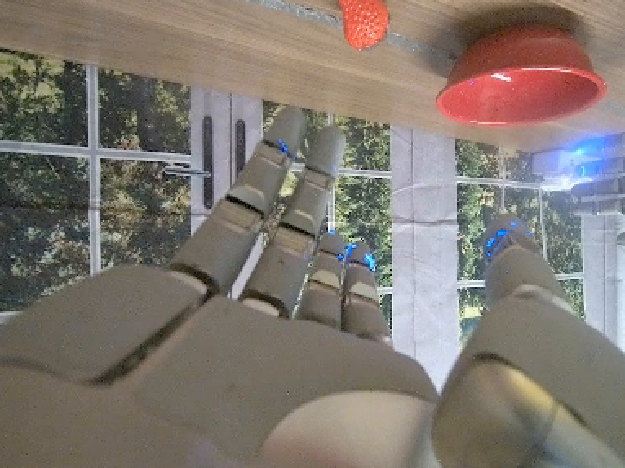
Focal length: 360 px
The camera's distance to the point at (456, 313) comes out to 68.3 centimetres.
The camera is separated from the point at (108, 2) by 36.9 centimetres.
The point at (77, 56) lies at roughly 50.5 centimetres from the camera.
Along the camera's viewing axis, the point at (67, 136) is 53.7 centimetres out.
The camera sees the point at (195, 12) at a depth of 36.5 centimetres.
Of the point at (255, 79) and the point at (451, 359), the more remote from the camera is the point at (451, 359).
